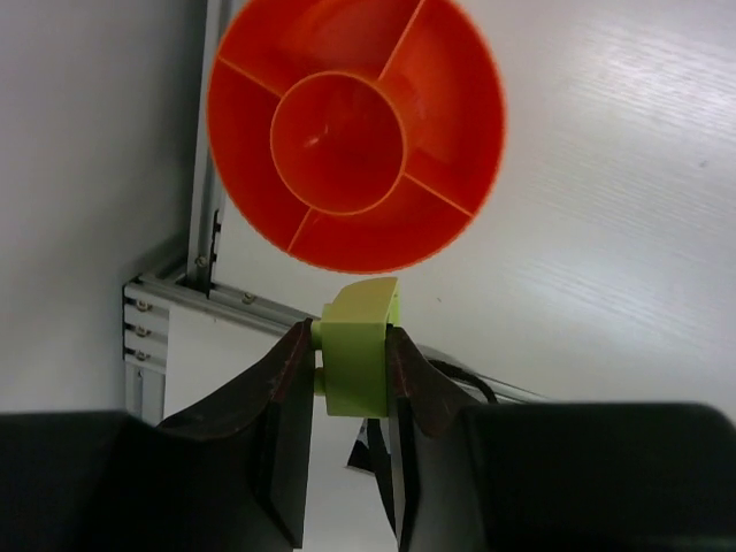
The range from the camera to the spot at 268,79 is 219 mm.
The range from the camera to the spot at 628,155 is 285 mm.
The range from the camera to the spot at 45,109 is 274 mm.
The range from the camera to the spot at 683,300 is 320 mm.
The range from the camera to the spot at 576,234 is 313 mm.
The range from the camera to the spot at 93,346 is 402 mm.
